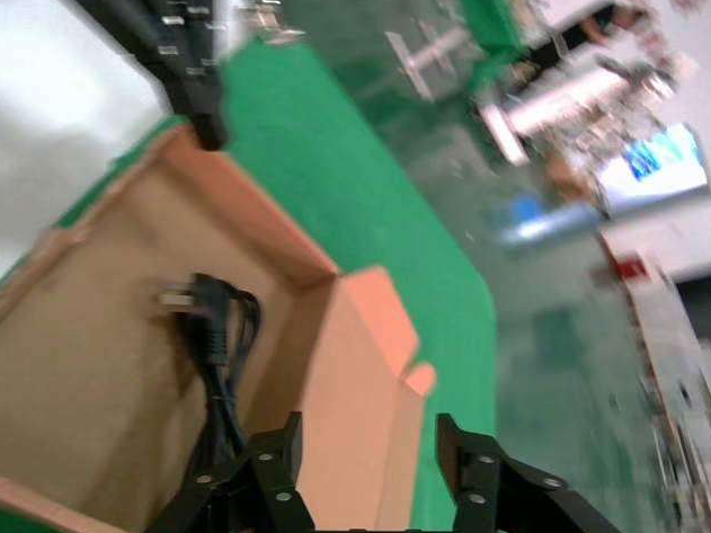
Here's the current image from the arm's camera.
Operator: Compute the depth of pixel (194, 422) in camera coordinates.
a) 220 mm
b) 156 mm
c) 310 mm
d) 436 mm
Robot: c)
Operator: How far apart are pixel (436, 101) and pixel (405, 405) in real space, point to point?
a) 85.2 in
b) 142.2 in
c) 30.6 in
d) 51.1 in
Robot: b)
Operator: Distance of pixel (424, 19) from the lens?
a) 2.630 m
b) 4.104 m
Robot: b)
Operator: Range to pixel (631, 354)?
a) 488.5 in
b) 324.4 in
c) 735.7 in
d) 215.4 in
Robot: d)
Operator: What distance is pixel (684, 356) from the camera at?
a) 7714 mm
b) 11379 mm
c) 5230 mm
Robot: c)
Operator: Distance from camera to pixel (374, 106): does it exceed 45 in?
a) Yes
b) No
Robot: a)
